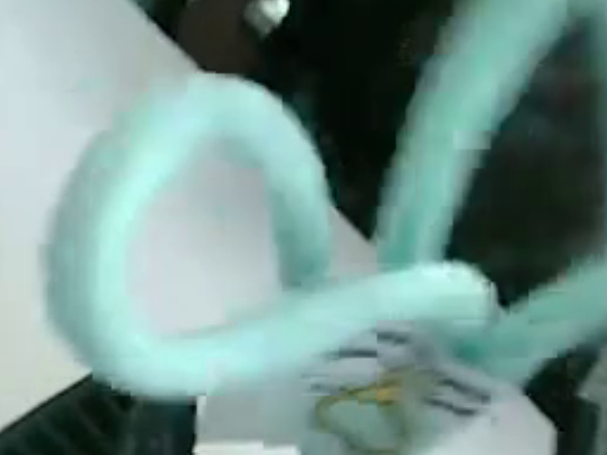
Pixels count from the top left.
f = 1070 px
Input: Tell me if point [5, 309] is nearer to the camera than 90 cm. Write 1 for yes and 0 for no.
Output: 1
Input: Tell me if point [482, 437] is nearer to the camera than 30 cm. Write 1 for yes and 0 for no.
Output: 0
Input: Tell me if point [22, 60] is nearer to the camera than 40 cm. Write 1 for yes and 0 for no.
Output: 0
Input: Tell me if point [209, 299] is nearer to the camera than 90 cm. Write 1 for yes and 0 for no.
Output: 1
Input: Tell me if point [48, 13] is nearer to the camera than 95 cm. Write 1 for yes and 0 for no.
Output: 1
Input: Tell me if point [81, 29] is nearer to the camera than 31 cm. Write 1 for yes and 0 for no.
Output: 0
